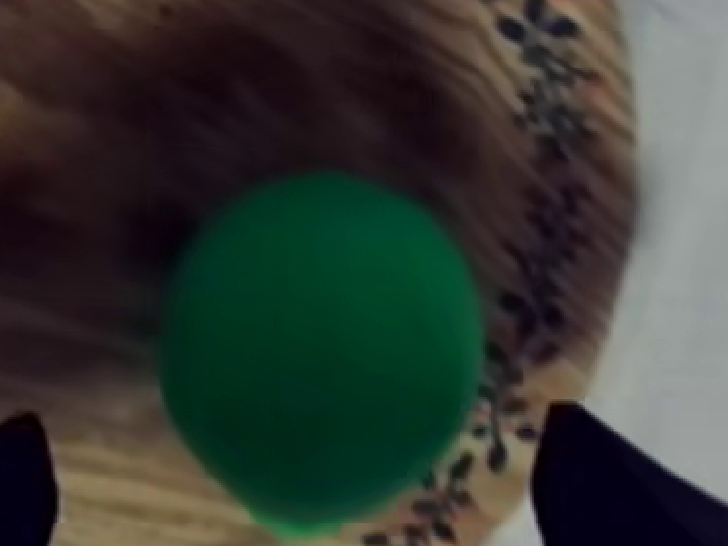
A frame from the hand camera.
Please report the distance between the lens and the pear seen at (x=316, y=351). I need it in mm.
122 millimetres
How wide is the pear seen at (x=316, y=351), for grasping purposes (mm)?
59 millimetres
